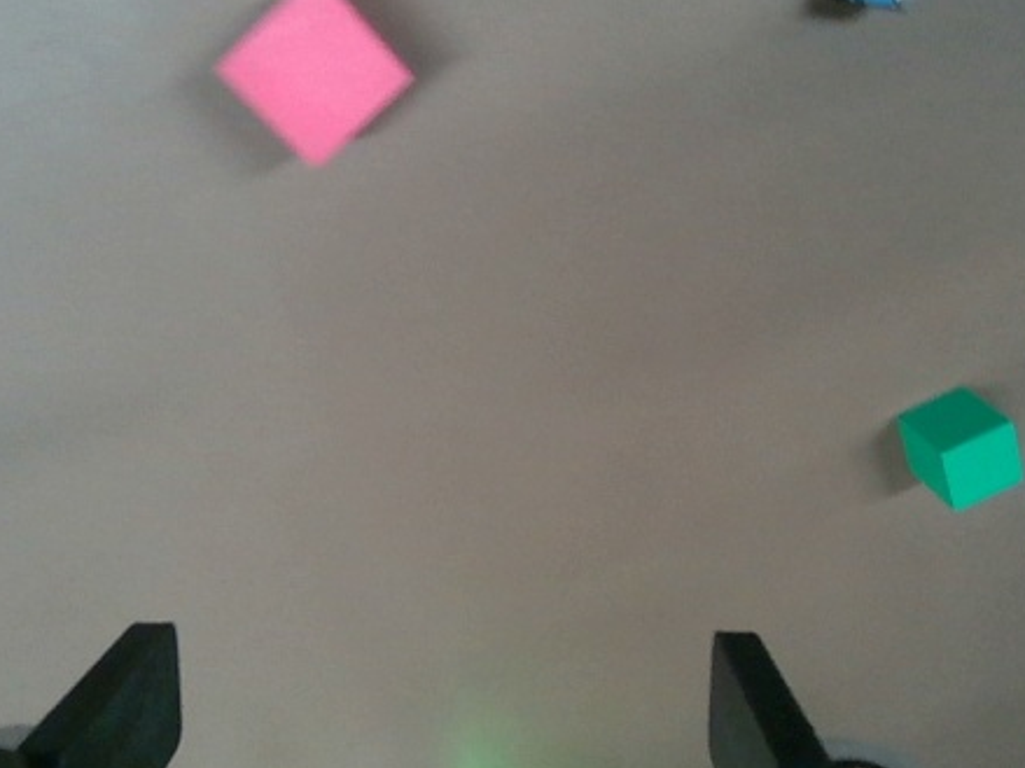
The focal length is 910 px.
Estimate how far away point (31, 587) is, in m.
0.54
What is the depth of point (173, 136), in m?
0.45
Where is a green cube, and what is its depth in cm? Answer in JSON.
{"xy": [958, 437], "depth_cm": 55.8}
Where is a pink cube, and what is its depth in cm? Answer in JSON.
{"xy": [316, 73], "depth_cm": 39.2}
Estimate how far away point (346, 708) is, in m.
0.61
